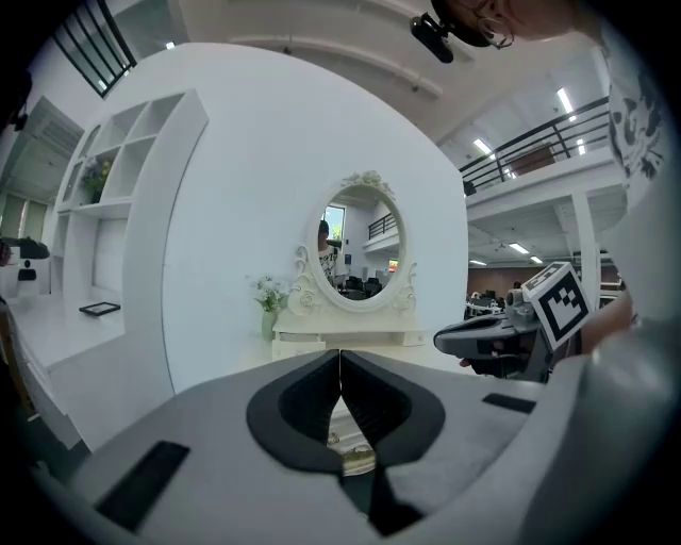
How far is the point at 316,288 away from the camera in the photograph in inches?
27.48

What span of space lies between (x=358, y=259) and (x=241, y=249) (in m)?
0.556

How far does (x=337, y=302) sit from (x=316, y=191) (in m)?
0.542

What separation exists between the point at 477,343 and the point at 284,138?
1.053 m

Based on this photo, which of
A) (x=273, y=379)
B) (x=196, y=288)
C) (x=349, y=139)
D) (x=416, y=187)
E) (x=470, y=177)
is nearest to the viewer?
(x=273, y=379)

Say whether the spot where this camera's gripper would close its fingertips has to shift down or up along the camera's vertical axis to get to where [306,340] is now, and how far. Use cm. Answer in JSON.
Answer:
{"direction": "down", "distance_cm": 19.8}

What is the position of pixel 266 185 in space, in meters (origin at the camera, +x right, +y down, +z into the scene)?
(-0.348, -0.419, 0.674)

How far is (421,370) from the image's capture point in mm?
73

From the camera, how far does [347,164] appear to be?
745 mm

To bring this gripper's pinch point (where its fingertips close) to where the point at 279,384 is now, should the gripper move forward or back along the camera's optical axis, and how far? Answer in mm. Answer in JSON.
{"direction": "back", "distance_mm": 47}

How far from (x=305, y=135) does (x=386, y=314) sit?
40.96 inches

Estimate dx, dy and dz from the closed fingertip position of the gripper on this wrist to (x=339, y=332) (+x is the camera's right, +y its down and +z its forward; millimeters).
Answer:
(-7, 177, 493)

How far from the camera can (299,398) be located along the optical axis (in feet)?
0.217

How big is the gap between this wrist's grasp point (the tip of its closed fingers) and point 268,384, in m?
0.063

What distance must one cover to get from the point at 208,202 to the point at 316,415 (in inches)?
35.82

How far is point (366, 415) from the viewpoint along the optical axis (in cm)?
7.6

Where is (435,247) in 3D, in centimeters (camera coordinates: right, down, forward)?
(59.8, -16.2, 90.9)

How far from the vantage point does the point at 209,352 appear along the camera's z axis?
60.5cm

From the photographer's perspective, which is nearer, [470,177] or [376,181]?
[376,181]

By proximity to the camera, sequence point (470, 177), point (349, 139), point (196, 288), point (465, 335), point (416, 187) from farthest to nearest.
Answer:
1. point (470, 177)
2. point (416, 187)
3. point (349, 139)
4. point (196, 288)
5. point (465, 335)

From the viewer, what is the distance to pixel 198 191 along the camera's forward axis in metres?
0.584

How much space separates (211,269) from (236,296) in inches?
6.76

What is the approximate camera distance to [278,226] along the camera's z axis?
698mm

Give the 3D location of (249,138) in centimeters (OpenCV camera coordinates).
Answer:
(-47.6, -71.3, 63.7)

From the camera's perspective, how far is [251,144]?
0.641 meters

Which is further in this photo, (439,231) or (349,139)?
(439,231)

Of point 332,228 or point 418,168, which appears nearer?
point 332,228
